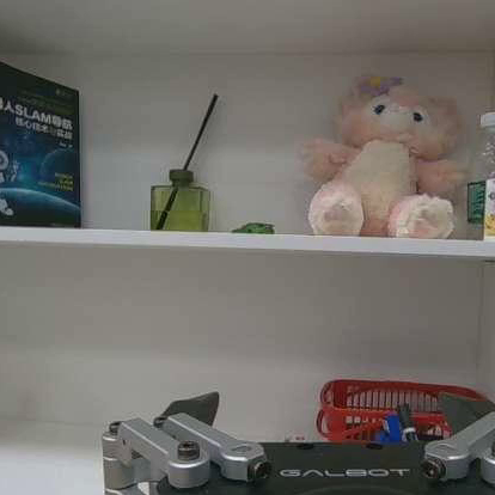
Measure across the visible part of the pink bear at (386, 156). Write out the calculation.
Real size ≈ 20.6 cm
Edges: (306, 154), (440, 158)
Apparent size = √((440 − 306)² + (158 − 154)²) = 134 px
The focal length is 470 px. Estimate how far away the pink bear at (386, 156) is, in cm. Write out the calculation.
Distance = focal length × real size ÷ apparent size = 470 × 20.6 ÷ 134 = 72.3 cm
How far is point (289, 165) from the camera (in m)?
0.808
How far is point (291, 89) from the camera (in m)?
0.800
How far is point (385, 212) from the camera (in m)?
0.658
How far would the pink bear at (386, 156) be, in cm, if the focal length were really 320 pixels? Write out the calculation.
Distance = focal length × real size ÷ apparent size = 320 × 20.6 ÷ 134 = 49.2 cm
